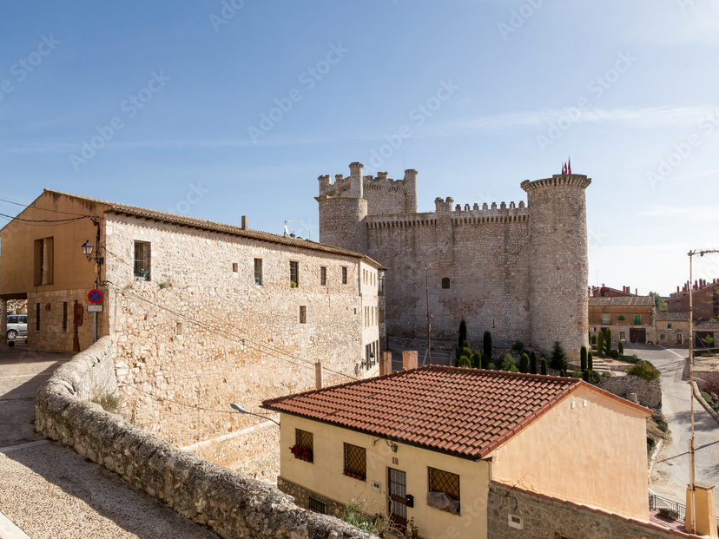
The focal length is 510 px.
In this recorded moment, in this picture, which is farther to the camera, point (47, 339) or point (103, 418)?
point (47, 339)

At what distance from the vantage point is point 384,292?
37465 mm

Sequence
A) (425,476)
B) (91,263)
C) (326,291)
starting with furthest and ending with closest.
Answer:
1. (326,291)
2. (91,263)
3. (425,476)

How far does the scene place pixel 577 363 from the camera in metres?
36.5

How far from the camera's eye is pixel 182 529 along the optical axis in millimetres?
4871

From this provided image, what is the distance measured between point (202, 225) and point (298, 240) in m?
7.66

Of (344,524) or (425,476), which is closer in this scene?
(344,524)

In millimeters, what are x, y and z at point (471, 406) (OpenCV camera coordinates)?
(2274, 2777, 10349)

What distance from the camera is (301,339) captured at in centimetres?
2298

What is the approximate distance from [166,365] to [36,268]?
20.2ft

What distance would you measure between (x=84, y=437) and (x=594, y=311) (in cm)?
6306

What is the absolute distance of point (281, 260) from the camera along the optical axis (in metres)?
21.7

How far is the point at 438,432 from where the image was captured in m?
9.28

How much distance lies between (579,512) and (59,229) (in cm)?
1631

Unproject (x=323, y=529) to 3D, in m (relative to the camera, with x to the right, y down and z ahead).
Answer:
(-0.30, 2.14, 4.19)

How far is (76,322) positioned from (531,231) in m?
32.7

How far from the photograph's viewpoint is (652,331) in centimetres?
5886

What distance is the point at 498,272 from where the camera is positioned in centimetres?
4004

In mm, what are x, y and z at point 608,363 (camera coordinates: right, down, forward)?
(19703, 7432, 40739)

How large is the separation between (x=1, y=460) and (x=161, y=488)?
2.32 m

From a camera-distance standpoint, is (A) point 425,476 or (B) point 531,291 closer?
(A) point 425,476

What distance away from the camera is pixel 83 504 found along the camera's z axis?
5103 millimetres

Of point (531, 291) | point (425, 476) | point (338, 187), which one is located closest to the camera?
point (425, 476)
